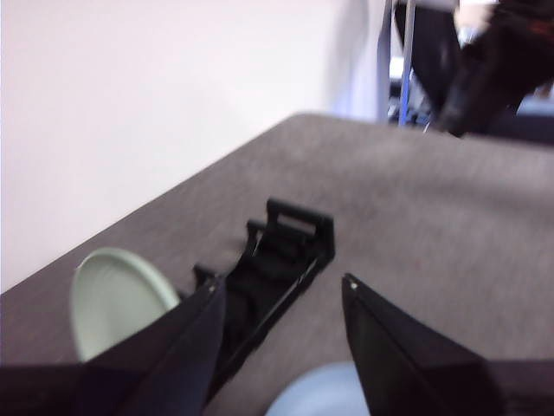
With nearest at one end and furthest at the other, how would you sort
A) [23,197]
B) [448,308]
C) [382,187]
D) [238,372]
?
1. [238,372]
2. [448,308]
3. [23,197]
4. [382,187]

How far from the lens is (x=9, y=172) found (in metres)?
0.599

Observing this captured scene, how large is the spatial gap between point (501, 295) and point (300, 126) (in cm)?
67.5

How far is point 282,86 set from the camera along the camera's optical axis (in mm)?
1073

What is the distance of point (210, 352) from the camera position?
0.112 meters

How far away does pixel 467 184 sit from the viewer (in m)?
0.739

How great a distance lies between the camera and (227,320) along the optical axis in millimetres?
497

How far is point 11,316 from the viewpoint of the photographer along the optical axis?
1.955ft

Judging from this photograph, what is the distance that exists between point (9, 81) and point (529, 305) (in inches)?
30.47

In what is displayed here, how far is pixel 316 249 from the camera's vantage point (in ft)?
1.960

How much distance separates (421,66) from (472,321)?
122.3 centimetres

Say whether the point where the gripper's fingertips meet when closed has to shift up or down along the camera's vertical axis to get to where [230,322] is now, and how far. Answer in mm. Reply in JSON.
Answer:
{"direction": "down", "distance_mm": 114}

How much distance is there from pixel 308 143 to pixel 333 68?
424 millimetres

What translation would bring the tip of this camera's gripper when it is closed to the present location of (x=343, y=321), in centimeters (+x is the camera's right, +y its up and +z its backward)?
(7.8, -12.1, -38.4)

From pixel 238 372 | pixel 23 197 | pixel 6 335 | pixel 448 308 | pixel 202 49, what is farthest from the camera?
pixel 202 49

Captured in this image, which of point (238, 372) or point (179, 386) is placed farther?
point (238, 372)

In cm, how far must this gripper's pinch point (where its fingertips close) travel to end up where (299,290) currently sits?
43.7

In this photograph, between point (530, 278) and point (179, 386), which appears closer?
point (179, 386)

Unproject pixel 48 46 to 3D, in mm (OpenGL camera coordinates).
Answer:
(-357, 246, -596)

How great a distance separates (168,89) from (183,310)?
76.2 centimetres

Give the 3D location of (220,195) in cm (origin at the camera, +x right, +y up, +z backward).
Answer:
(-13.2, 2.7, -81.4)

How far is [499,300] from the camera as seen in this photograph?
1.677 ft

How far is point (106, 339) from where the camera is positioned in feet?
1.471

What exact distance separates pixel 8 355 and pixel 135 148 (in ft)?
1.315

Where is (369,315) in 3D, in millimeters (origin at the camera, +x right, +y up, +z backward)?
(22, -27, -101)

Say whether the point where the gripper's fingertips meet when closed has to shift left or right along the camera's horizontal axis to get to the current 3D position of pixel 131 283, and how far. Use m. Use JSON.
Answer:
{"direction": "left", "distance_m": 0.162}
